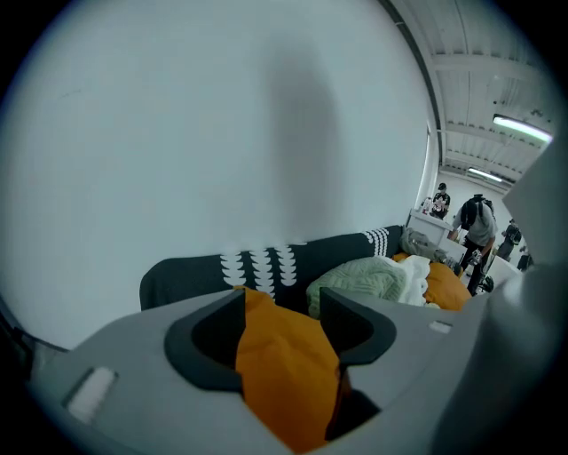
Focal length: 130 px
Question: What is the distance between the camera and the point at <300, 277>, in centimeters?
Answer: 35.3 cm

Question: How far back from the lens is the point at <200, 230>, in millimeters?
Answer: 258 mm

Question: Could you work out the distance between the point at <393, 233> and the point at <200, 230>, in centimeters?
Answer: 103.9 cm

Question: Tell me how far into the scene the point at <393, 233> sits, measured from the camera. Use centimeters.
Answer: 75.0 cm

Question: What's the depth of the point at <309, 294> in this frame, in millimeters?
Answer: 309 mm

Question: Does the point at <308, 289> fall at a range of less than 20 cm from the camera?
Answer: Nope

